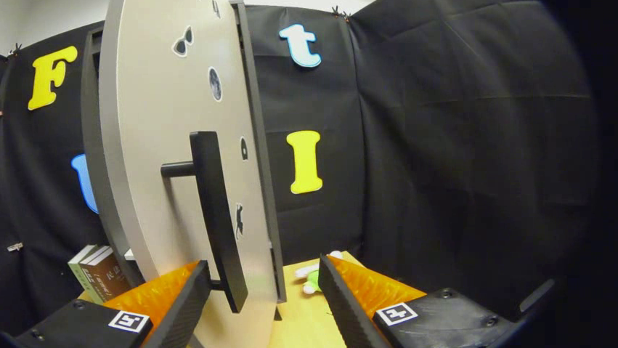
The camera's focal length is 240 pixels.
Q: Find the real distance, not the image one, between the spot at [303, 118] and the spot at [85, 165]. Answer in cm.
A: 97.8 cm
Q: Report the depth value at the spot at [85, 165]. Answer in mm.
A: 610 mm
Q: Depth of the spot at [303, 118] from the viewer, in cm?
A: 107.6 cm
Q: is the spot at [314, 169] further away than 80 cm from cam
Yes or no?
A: yes
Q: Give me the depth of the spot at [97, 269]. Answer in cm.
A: 40.0 cm
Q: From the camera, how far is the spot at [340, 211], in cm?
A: 123.4 cm
